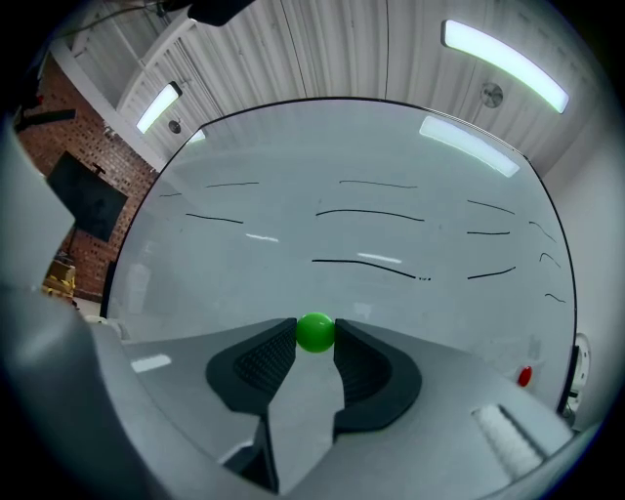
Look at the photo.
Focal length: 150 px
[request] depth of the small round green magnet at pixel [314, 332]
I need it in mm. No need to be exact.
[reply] 102 millimetres
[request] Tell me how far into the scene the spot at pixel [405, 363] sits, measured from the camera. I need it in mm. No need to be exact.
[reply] 49 millimetres
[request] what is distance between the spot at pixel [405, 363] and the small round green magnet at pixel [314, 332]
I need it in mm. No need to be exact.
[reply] 68 millimetres
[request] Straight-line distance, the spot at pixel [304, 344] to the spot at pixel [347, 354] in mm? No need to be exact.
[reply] 34 millimetres
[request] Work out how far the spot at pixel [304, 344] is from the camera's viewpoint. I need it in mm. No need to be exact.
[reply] 101 millimetres
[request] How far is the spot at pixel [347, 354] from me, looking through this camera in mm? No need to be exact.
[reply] 86 millimetres
